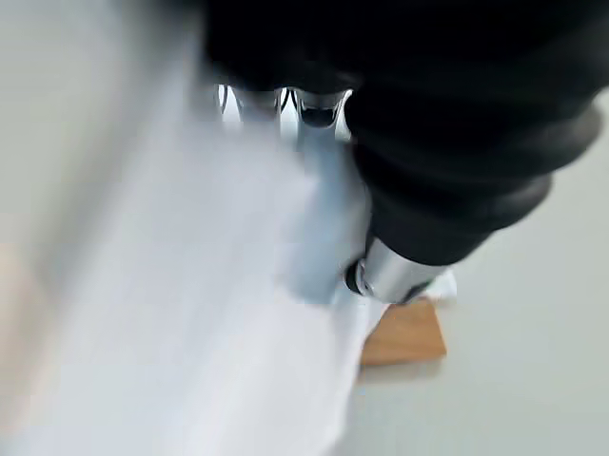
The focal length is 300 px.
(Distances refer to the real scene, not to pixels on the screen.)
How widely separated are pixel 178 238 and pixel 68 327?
2.03 inches

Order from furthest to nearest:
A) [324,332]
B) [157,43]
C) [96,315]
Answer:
[324,332], [96,315], [157,43]

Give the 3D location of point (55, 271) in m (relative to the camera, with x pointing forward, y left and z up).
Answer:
(0.106, 0.090, -0.009)

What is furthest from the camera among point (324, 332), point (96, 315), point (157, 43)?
point (324, 332)

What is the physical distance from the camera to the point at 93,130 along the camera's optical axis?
0.099 meters

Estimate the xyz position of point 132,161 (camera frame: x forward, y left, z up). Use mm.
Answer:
(106, 63, 30)

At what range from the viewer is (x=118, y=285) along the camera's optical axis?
0.115 m

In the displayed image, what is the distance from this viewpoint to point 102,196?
0.107m

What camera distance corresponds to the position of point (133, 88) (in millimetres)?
98

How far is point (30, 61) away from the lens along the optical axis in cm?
8.7

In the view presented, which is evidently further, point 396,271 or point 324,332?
point 324,332

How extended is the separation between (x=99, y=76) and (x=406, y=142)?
0.326 ft

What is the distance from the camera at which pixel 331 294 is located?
0.478 ft

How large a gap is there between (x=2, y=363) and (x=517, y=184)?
16.9 cm

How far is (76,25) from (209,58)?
4.3cm

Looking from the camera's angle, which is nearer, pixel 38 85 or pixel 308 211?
pixel 38 85

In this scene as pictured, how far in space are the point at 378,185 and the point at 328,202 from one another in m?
0.053

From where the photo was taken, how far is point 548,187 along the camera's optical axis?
0.219 feet

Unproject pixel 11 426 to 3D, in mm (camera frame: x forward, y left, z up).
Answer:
(109, 112, -68)

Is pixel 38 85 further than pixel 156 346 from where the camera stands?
No

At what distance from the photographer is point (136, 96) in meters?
0.099

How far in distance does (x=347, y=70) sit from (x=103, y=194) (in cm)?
9.5

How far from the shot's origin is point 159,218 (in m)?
0.115
